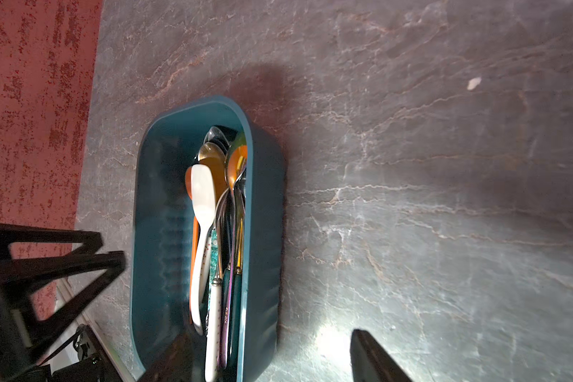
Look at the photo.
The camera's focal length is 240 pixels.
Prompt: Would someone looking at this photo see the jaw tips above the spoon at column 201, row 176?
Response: no

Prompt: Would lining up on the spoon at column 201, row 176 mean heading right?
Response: no

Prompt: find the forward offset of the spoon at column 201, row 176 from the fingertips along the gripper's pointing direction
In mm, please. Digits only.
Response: 174

